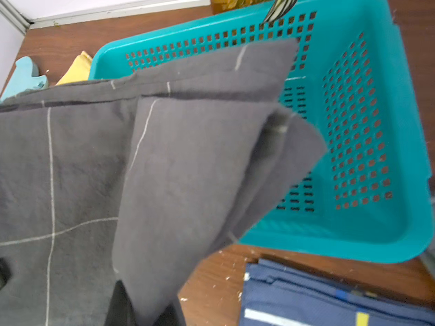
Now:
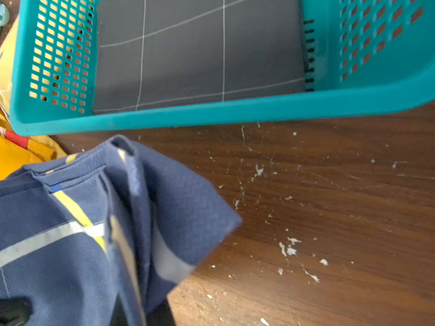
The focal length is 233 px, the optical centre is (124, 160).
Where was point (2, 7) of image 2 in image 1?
[44, 76]
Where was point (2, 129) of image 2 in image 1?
hidden
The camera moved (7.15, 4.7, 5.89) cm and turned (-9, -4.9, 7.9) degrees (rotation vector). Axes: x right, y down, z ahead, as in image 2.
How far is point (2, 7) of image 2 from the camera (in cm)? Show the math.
In image 1: (44, 76)
Lens distortion: small, but non-square pixels can throw off triangulation
Depth ≈ 47.6 cm
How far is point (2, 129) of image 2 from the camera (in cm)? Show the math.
In image 1: hidden, so can't triangulate
Depth ≈ 44.3 cm
